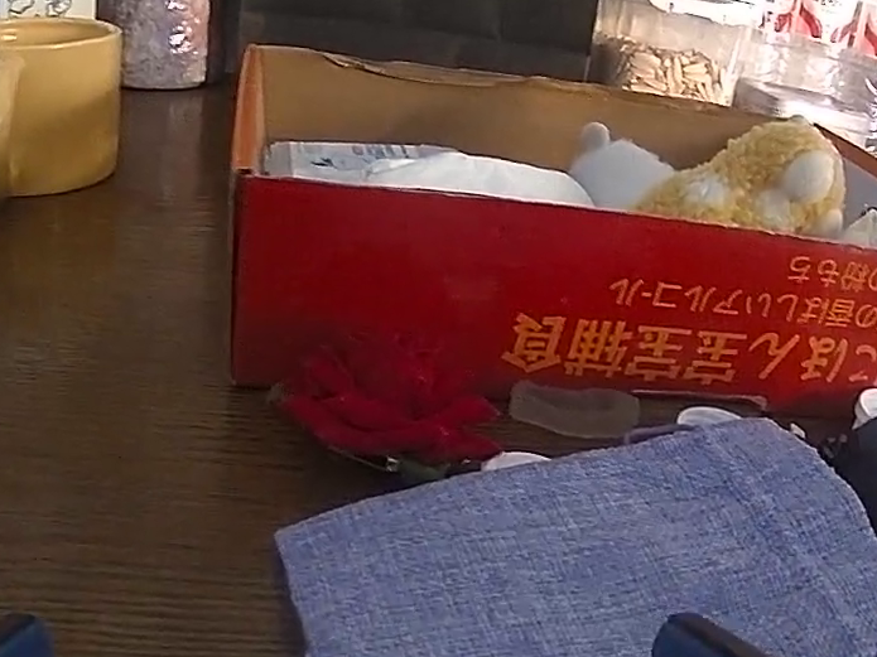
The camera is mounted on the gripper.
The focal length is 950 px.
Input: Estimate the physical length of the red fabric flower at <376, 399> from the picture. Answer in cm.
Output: 5.9
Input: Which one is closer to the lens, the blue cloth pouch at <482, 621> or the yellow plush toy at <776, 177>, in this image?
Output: blue cloth pouch
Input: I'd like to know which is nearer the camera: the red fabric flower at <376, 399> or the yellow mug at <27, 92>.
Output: red fabric flower
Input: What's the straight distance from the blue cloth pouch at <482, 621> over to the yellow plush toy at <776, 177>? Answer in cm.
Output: 24.2
